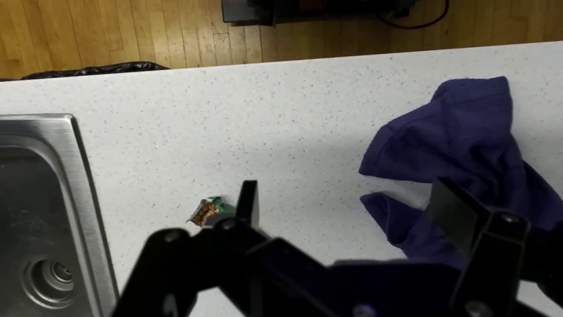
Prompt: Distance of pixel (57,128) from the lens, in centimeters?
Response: 38.8 centimeters.

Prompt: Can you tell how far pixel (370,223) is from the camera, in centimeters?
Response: 40.3 centimeters.

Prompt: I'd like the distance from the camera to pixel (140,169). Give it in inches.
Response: 15.8 inches.

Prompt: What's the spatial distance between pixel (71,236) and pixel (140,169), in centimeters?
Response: 13.7 centimeters.

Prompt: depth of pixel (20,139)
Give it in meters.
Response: 0.393 meters.

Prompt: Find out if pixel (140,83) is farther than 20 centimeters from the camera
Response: Yes.

